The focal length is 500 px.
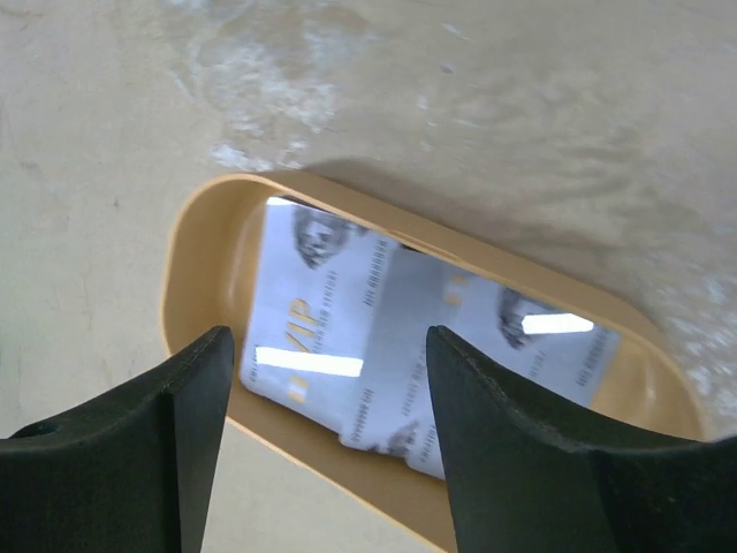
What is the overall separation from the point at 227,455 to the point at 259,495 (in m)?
0.028

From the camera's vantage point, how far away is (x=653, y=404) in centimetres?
17.3

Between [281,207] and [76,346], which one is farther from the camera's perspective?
[76,346]

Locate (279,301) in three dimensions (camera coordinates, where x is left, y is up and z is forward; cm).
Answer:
(3.6, -1.0, 19.7)

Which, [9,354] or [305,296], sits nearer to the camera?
[305,296]

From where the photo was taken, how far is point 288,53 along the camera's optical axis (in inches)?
7.89

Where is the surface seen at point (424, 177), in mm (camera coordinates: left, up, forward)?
(-21, 37, 192)

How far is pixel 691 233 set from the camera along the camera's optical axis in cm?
16.5

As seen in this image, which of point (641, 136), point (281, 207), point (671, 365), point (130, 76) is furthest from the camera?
point (130, 76)

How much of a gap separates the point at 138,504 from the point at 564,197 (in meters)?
0.157

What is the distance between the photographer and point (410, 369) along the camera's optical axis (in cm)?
18.2

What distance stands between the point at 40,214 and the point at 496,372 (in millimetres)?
285

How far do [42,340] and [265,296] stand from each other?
203mm

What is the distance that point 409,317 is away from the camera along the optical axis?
0.583 ft

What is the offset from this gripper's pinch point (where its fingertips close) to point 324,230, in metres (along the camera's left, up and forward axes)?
(0.004, 0.034, 0.033)

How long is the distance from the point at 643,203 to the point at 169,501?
162 mm

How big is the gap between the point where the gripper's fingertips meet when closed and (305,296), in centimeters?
4.5

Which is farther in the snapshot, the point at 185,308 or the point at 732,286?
the point at 185,308

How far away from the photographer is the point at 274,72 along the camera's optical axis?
8.06 inches

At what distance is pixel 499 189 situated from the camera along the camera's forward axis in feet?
0.600

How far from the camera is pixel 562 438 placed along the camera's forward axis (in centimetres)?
7.0

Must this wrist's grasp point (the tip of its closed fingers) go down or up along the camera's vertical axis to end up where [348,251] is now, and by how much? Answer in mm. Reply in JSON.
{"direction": "up", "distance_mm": 27}

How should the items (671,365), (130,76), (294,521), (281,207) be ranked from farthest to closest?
(294,521), (130,76), (281,207), (671,365)

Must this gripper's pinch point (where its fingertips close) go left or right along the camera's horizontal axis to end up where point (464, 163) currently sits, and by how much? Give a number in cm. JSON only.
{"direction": "right", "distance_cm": 4.7}

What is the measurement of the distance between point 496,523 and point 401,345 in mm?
95

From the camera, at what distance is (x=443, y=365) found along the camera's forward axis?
0.128 m

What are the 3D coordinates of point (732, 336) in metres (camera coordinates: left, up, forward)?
(-0.117, -0.019, 0.167)
